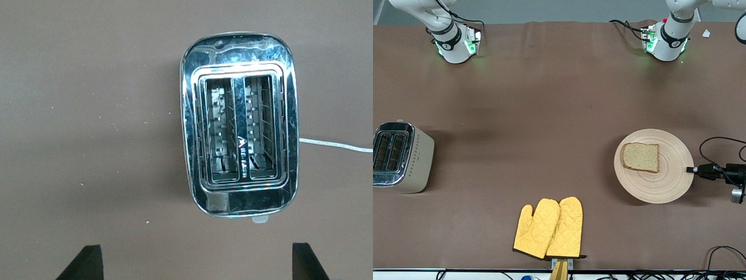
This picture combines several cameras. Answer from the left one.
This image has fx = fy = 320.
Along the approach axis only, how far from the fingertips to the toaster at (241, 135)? 27.8 cm
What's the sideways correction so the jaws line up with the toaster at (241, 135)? Right by 4.4 cm
